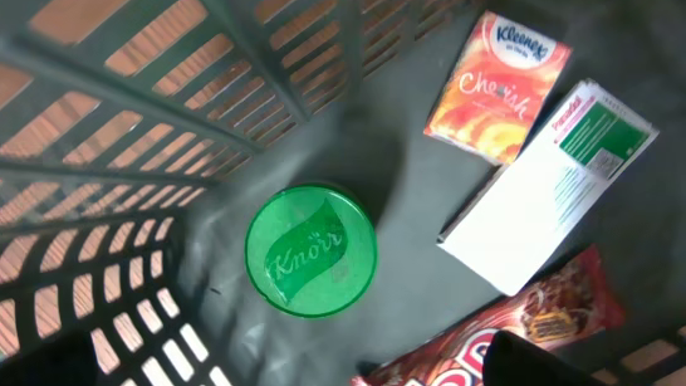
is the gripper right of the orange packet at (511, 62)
Nope.
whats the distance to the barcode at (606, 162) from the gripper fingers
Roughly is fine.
The fingertips are 0.24 m from the barcode at (606, 162).
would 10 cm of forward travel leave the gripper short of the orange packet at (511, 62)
Yep.
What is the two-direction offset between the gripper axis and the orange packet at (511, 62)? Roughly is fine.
To center the orange packet at (511, 62) on the tool axis, the gripper moves 0.13 m right and 0.05 m up.
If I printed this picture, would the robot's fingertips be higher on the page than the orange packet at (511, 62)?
Nope.
